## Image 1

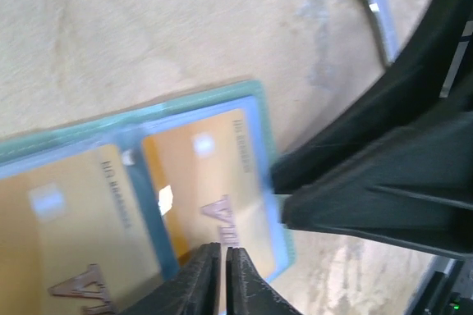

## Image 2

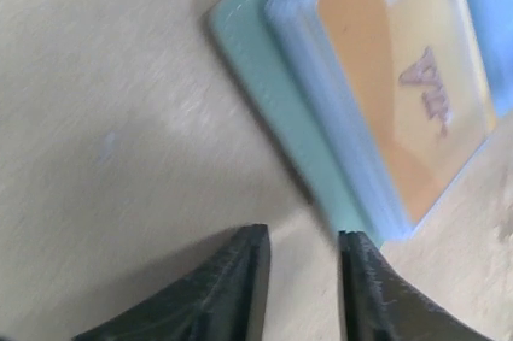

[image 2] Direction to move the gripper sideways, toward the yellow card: right.
